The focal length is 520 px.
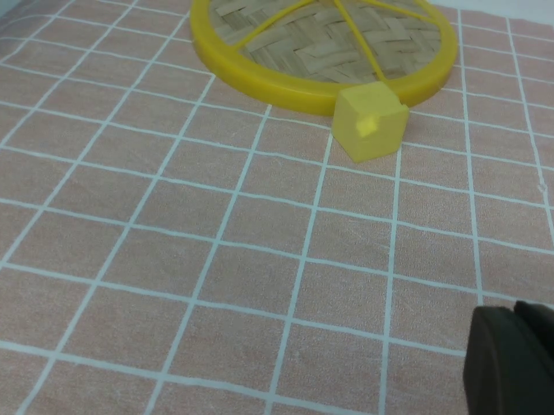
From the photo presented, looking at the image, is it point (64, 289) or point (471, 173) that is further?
point (471, 173)

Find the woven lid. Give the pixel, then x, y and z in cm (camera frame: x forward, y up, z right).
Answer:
(319,46), at (43.1, 13.3, 3.5)

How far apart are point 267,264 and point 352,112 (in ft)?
0.408

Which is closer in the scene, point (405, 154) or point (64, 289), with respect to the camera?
point (64, 289)

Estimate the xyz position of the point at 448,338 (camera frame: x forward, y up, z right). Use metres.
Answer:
(0.274, -0.070, 0.092)

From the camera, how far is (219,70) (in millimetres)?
422

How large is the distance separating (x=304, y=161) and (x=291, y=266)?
0.319 ft

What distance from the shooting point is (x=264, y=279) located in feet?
0.945

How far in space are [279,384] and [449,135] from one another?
257 mm

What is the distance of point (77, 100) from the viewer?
384 millimetres

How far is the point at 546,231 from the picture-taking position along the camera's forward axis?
13.47 inches

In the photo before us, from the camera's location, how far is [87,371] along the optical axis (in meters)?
0.239

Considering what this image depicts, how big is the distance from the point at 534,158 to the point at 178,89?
0.283 meters

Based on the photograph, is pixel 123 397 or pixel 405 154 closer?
pixel 123 397

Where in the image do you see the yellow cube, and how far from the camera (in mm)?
(371, 121), 346 mm

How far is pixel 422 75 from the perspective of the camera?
418 mm

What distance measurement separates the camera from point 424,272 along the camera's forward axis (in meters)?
0.305

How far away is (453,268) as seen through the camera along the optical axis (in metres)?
0.310

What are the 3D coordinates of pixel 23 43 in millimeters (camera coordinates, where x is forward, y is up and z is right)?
(429, 130, -199)
